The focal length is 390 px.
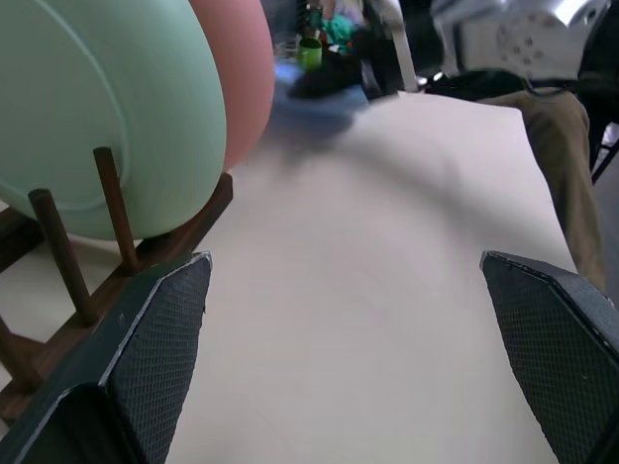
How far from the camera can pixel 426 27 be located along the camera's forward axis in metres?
0.323

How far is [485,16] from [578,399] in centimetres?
32.2

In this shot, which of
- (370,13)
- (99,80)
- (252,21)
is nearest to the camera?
(99,80)

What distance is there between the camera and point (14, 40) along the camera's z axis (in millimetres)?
168

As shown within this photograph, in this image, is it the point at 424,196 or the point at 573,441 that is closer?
the point at 573,441

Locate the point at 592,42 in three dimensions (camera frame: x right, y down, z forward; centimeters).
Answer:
(20.1, -13.5, 27.7)

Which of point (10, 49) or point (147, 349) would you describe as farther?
point (10, 49)

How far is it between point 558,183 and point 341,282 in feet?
2.282

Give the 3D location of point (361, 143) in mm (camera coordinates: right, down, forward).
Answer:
(57, -97, 437)

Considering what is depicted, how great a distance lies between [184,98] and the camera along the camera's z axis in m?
0.175

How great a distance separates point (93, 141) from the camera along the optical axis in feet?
0.621

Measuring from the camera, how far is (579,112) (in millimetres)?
778

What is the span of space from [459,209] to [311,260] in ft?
0.517

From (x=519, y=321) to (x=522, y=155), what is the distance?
44.6 centimetres

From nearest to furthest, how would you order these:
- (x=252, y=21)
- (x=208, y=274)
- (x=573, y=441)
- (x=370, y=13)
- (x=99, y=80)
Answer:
(x=573, y=441), (x=208, y=274), (x=99, y=80), (x=252, y=21), (x=370, y=13)

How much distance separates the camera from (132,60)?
0.162 meters

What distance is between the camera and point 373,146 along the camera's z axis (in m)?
0.436

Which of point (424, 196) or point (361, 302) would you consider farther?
point (424, 196)

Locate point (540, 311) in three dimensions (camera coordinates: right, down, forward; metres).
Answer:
(0.044, 0.015, 0.074)

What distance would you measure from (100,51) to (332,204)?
0.699 ft

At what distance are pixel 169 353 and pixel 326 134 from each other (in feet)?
1.311

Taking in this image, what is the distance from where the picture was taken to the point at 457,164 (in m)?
0.423

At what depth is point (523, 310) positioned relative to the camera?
0.261 ft
